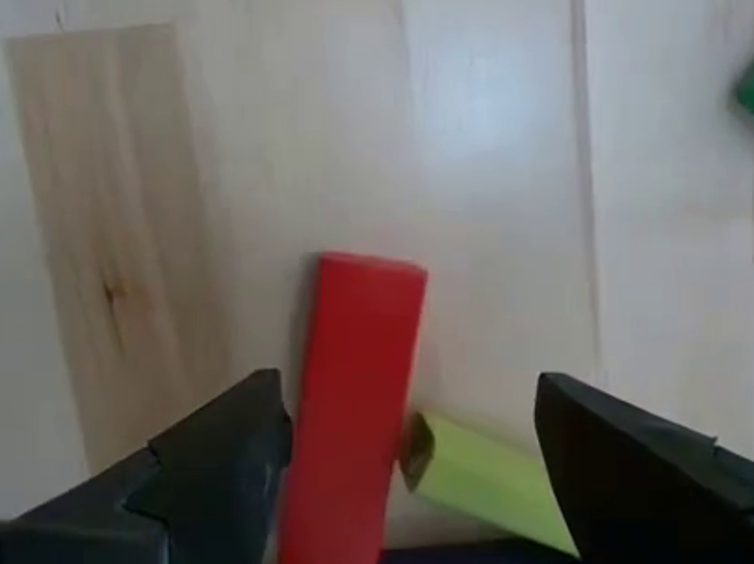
To open up space between the gripper and the yellow-green block at pixel [491, 485], which way should the gripper move sideways?
left
Should the robot shift its gripper right or left to close the space between the gripper and the red bar at pixel [351, 410]?
left
If the gripper moves 0.03 m straight forward, do its fingertips undershoot the position level with the yellow-green block at pixel [491, 485]?
nope
